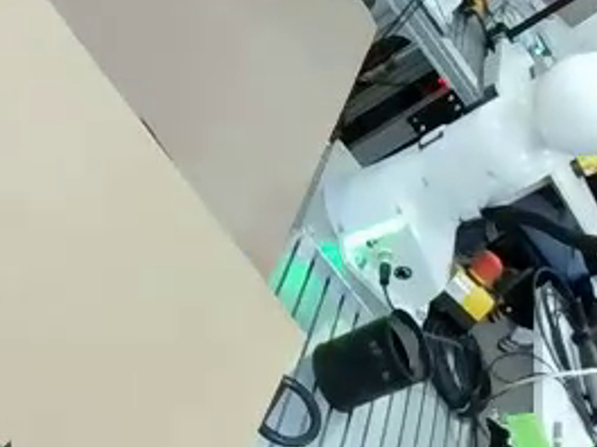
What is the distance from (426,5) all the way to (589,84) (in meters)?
1.130

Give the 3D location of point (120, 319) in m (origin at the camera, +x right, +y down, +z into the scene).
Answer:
(-0.073, 0.040, 0.330)

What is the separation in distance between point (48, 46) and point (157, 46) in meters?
0.250

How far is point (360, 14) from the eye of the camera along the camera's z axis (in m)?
1.027

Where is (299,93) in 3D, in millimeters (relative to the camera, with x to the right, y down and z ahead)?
(2, -124, 780)

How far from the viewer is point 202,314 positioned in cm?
37.5

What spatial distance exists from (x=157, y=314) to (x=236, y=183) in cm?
27.9

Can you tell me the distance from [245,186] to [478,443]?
0.611 m

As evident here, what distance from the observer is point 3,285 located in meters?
0.287

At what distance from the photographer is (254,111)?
69.0cm

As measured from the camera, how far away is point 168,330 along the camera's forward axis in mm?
353

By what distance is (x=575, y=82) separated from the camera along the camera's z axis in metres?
0.806

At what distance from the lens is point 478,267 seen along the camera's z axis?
1092mm

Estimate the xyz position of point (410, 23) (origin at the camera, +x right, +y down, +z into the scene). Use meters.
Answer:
(0.267, -0.467, 1.877)

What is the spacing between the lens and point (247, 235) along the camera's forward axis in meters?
0.599

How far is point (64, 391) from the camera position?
28.9 cm

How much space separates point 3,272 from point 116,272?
0.198ft

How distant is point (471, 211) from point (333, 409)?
0.290 metres
